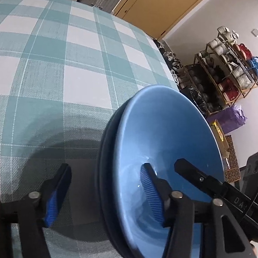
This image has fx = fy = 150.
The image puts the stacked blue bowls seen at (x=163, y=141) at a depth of 17.9 cm.
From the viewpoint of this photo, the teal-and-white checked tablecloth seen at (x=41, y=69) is 17.1 cm away.
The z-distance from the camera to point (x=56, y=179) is 8.5 cm.
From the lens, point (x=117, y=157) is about 7.0 cm away.
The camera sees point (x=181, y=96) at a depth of 14.7 cm.
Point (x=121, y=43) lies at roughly 34.4 cm from the camera.
